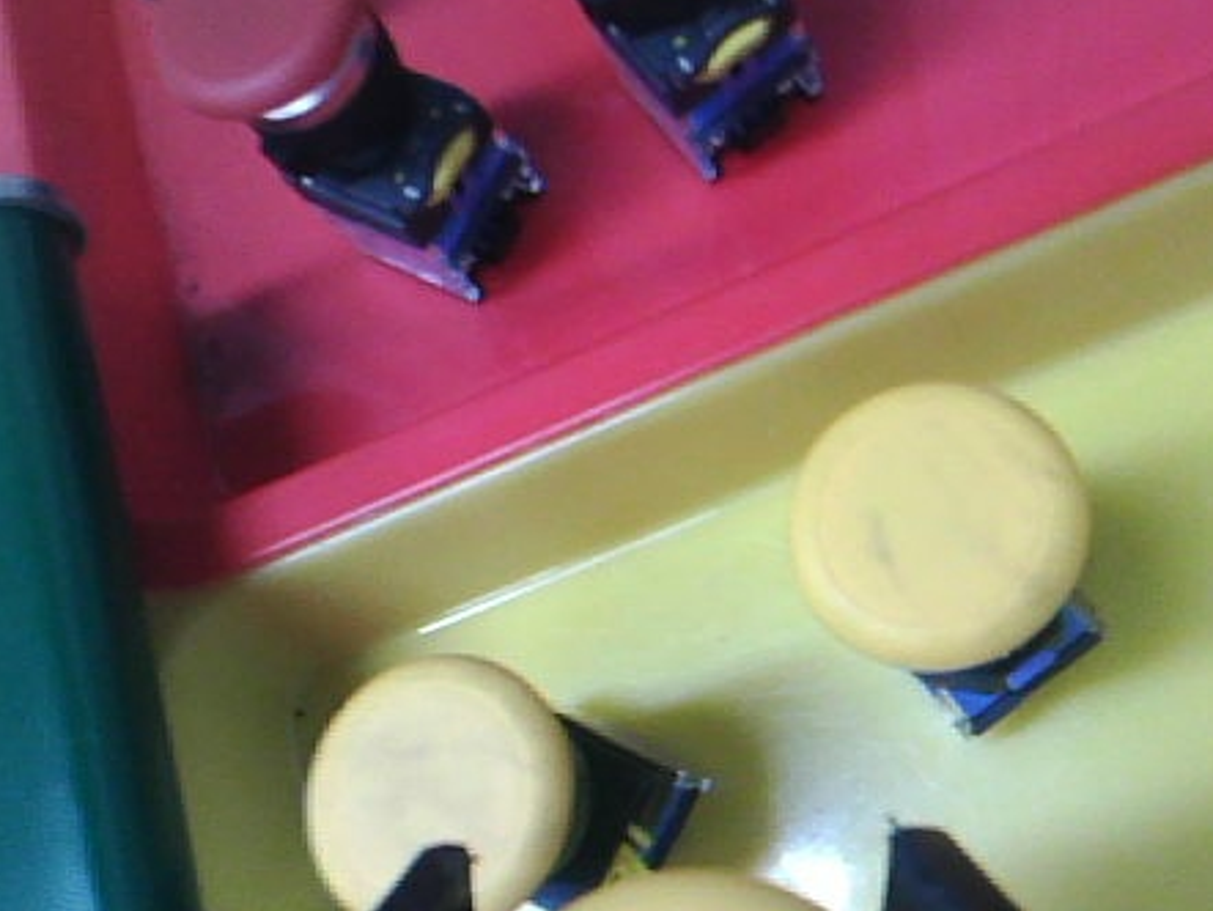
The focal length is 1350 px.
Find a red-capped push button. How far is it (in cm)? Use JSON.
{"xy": [256, 23], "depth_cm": 21.8}
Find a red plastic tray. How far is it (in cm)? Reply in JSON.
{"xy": [300, 388], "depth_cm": 29.0}
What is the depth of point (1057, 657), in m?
0.21
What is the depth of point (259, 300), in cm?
29.8
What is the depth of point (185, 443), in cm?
28.4
